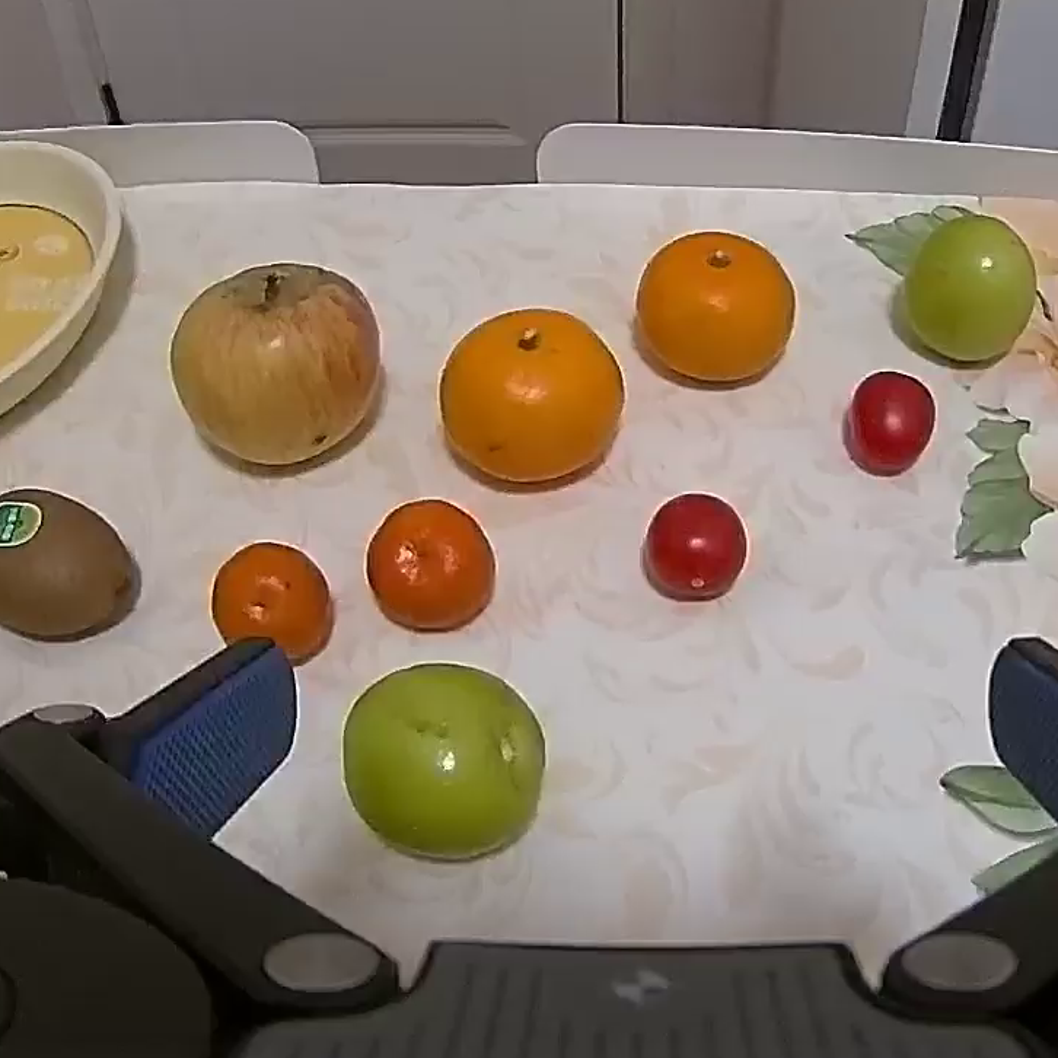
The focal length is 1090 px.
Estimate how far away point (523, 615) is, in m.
0.335
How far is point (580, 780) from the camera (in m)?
0.296
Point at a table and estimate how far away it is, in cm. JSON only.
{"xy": [770, 809], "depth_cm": 29.0}
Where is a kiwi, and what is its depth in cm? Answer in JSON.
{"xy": [47, 567], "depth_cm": 30.4}
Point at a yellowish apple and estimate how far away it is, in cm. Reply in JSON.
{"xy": [276, 365], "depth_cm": 33.5}
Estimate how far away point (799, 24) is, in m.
1.042
